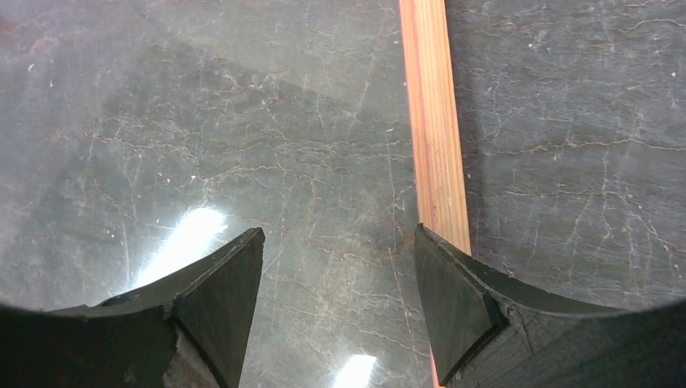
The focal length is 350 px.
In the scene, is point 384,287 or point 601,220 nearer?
point 601,220

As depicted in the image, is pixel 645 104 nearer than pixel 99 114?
Yes

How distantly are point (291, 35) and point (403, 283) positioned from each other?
17.2cm

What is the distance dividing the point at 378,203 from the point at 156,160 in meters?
0.187

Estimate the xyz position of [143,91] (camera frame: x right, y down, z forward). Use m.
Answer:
(-0.164, -0.086, 0.288)

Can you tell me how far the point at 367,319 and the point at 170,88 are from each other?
0.752ft

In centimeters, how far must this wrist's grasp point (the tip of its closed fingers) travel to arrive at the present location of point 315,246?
6.6

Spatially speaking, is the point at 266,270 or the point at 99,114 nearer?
the point at 266,270

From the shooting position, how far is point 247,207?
0.235m

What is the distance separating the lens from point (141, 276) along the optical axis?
0.273m

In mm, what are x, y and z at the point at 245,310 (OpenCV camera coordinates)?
(-33, 39, 119)

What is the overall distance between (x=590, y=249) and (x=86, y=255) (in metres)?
0.367

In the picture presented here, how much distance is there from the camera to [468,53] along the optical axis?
183 mm

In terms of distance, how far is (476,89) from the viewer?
0.180 m

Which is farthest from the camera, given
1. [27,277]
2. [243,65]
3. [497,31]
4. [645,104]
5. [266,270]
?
[27,277]

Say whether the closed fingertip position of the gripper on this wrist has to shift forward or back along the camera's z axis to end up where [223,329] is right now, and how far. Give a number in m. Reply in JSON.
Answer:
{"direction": "back", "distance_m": 0.052}

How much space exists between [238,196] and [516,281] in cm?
19.1

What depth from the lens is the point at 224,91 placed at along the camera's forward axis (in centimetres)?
25.1

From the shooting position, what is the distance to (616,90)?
156 millimetres

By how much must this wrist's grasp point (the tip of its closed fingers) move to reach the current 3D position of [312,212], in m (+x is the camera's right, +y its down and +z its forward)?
(-0.016, -0.006, 0.065)

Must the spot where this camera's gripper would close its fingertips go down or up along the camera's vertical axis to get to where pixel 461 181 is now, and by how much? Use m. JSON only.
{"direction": "up", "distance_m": 0.024}

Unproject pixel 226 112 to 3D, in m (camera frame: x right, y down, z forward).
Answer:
(-0.081, -0.059, 0.249)

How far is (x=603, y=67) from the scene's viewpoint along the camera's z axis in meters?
0.158

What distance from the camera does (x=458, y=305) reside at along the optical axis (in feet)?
0.300

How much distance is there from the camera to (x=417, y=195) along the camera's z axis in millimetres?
188

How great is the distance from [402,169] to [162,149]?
19.3 centimetres

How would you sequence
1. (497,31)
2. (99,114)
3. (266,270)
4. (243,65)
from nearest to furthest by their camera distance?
(497,31) → (266,270) → (243,65) → (99,114)
